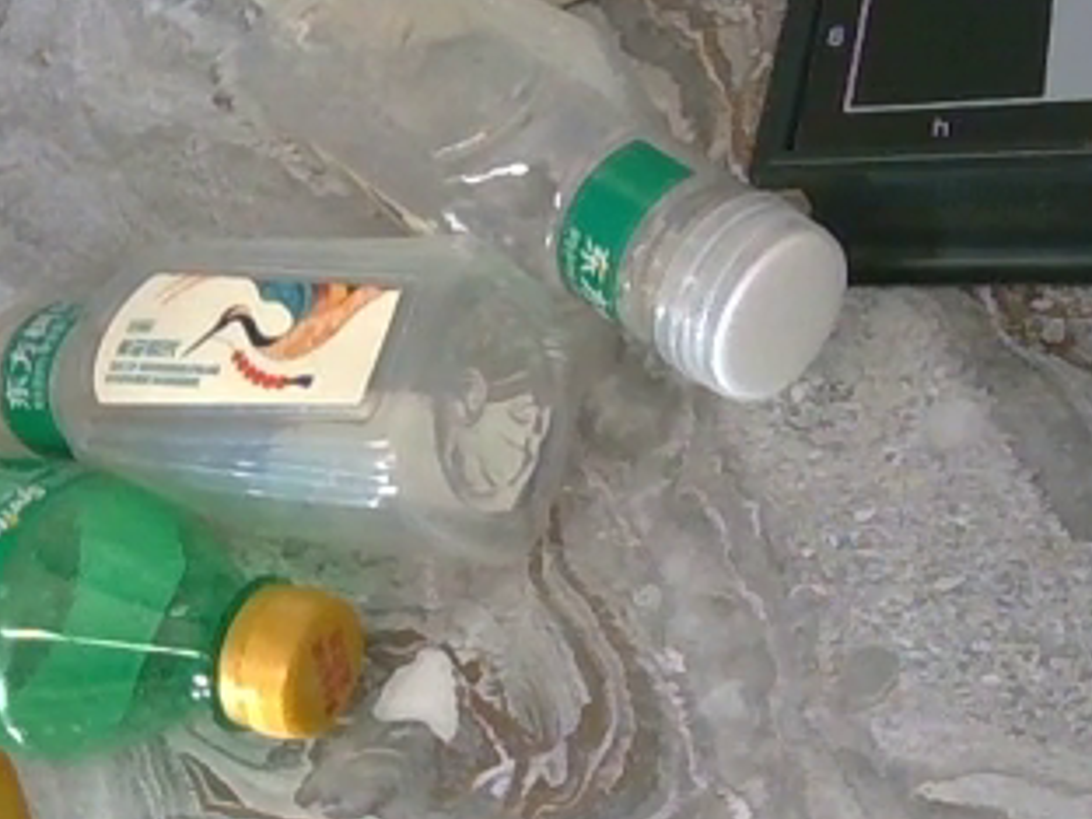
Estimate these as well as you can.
Input: Would shifting the green bottle at (33, 607) to the right, in the camera's view, reduce its clearance from the white-capped bottle at (474, 106)?
Output: yes
Input: After mirroring the image horizontally, which of the two has the larger x coordinate, the green bottle at (33, 607) or the white-capped bottle at (474, 106)?
Output: the green bottle
Input: Viewed upside down, would the green bottle at (33, 607) look higher in the photo than the white-capped bottle at (474, 106)?
Output: yes
